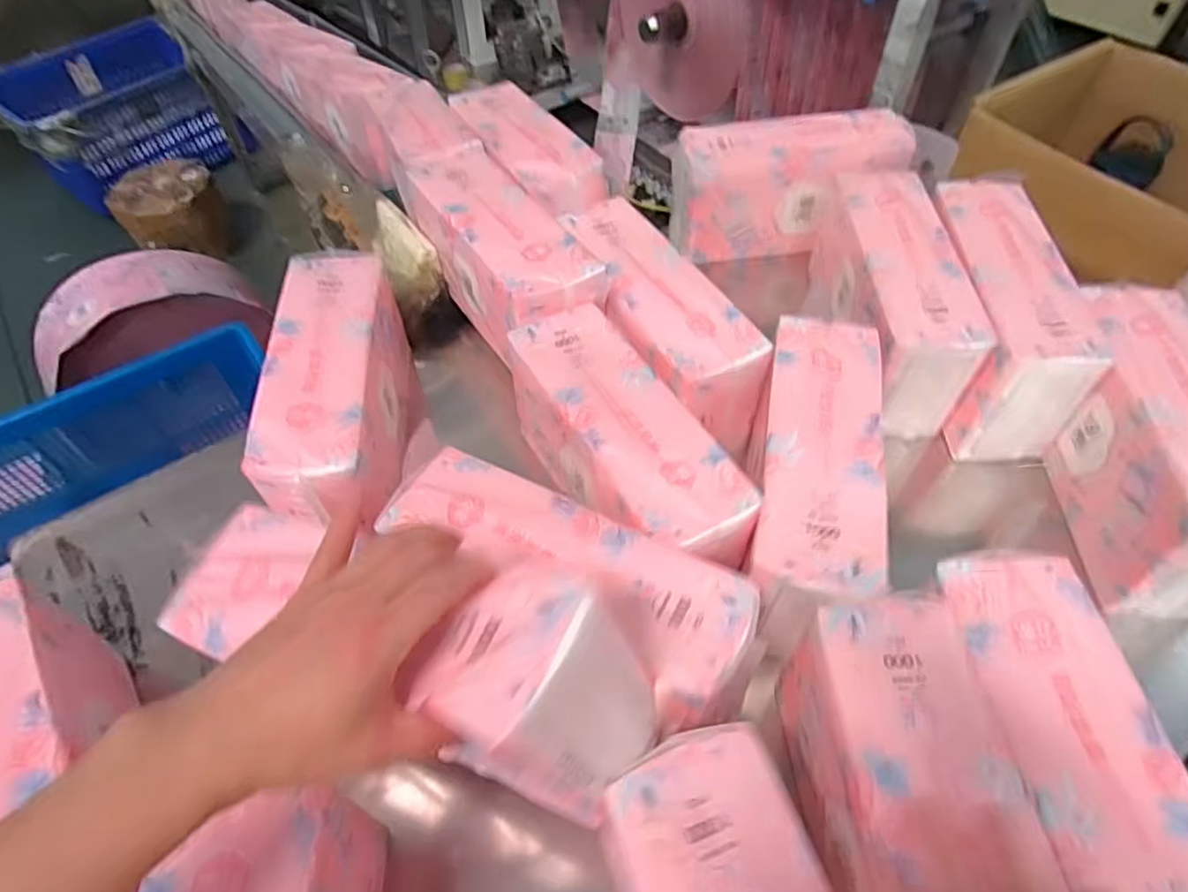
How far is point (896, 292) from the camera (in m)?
0.622
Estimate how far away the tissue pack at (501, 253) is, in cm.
68.3
